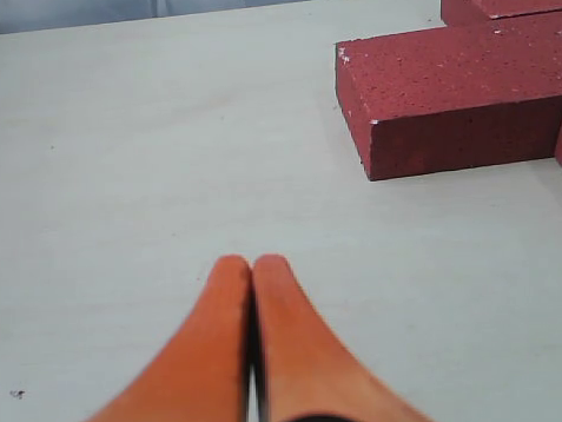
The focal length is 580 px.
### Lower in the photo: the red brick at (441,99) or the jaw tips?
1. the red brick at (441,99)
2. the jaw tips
2

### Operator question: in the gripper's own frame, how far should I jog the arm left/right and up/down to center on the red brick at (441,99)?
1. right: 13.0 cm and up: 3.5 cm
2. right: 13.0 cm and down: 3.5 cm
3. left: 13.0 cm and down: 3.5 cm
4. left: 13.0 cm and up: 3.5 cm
2

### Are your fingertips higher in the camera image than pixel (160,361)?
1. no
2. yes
2

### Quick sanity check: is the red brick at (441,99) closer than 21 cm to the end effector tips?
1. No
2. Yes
1

